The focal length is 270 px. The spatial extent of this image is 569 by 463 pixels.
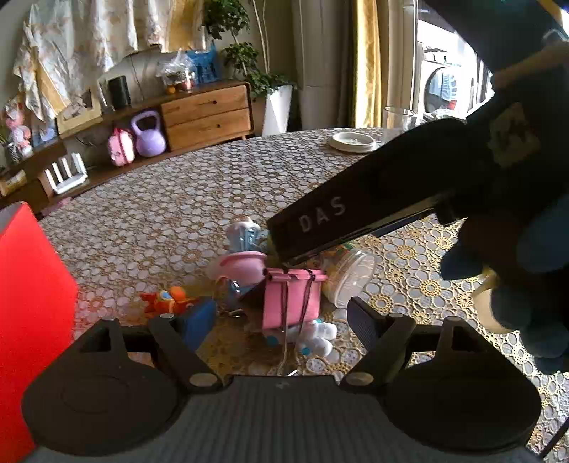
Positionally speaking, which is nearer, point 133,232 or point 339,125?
point 133,232

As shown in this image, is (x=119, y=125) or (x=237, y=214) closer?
(x=237, y=214)

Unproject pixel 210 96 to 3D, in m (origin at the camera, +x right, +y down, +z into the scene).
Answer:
(-0.392, -0.777, 1.290)

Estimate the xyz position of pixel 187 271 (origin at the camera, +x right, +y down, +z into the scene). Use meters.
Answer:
(-0.084, 0.031, 0.226)

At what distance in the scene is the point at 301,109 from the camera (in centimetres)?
165.6

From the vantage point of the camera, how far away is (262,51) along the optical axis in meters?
1.370

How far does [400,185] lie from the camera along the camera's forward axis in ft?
0.223

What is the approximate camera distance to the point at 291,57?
4.832ft

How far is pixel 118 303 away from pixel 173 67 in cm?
148.3

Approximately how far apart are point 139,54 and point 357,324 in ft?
6.015

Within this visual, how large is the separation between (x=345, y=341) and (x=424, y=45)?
186.0 centimetres

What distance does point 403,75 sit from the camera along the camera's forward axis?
4.235 ft

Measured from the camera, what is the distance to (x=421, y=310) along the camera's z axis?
0.178 meters

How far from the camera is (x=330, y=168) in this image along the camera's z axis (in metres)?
0.362

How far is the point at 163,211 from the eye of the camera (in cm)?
30.7

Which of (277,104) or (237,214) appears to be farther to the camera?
(277,104)

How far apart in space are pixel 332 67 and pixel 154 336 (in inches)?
67.24

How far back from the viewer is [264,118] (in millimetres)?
1526

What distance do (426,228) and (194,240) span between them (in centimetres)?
24.0

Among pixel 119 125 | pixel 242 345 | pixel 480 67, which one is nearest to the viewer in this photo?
pixel 242 345

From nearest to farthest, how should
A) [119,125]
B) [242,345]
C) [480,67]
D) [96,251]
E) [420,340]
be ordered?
[420,340] → [242,345] → [96,251] → [119,125] → [480,67]

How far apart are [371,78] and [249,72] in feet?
2.404

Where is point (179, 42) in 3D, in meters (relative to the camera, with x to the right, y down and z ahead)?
(-0.606, -1.148, 1.181)
